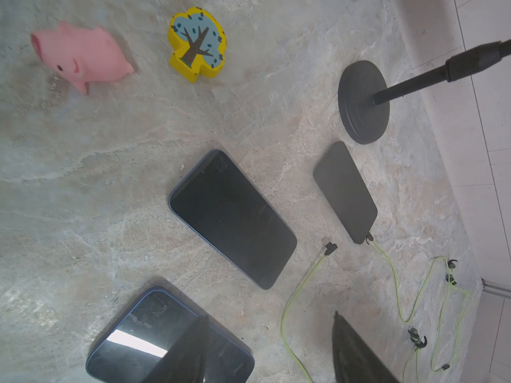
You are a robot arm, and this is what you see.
Q1. In the tool frame, what's the up-or-down component of the offset to the pink pig toy from the tool axis?
A: 106 mm up B: 106 mm down
A1. A

Q2. Compute the distance between the fingertips and the yellow tree-shaped block.
A: 65 mm B: 213 mm C: 118 mm D: 36 mm
A2. B

Q3. Does the pink pig toy lie left or right of the jaws?
A: left B: right
A3. A

Q4. If the gripper moves 200 mm in the direction it points, is it still short of the pink pig toy, or not?
A: Yes B: No
A4. B

